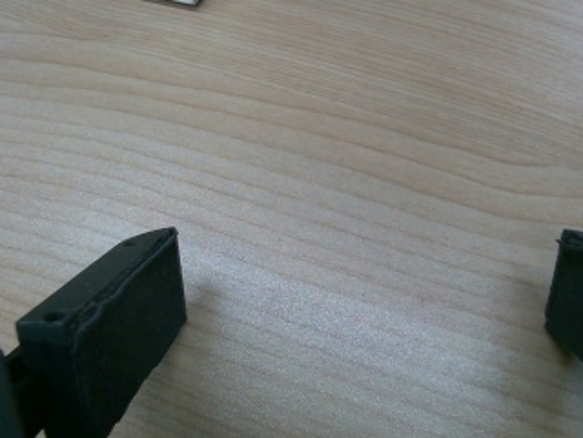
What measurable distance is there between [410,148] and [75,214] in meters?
0.100

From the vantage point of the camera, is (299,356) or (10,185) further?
(10,185)

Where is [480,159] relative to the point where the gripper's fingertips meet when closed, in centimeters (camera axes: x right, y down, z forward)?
(3.7, -2.4, 0.3)

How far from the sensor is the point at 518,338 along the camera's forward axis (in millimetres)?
92

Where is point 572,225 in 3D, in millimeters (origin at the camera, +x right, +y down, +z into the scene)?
(79, 2, 103)

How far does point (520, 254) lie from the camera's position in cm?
10.1

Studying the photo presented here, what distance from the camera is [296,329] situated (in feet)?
0.323

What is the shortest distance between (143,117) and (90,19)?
5.6 cm

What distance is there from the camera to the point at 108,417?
0.065 m

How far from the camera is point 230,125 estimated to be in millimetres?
128

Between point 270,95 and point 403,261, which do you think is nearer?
point 403,261

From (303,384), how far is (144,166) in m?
0.078

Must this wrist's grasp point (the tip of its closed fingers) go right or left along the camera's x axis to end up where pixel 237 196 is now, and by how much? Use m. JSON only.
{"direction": "left", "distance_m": 0.035}

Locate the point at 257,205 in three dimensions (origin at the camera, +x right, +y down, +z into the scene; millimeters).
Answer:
(-9, -4, 114)

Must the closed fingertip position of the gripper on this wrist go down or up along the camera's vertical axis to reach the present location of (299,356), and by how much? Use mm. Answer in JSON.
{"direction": "down", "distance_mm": 27}

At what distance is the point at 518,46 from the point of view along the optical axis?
0.132 m

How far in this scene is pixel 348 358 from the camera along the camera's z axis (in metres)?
0.094

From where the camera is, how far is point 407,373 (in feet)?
0.299

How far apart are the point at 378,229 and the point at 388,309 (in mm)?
22

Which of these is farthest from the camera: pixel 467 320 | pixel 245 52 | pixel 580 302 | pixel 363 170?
pixel 245 52

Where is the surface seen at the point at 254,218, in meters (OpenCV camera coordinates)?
(-0.010, 0.000, 0.113)

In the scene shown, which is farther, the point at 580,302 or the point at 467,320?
the point at 467,320

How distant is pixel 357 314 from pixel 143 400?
0.054m

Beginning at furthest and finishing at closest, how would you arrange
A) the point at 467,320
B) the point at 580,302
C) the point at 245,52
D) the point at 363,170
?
1. the point at 245,52
2. the point at 363,170
3. the point at 467,320
4. the point at 580,302

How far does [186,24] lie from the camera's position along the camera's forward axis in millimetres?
151

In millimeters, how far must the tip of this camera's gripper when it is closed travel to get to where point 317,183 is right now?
21

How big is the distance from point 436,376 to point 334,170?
62mm
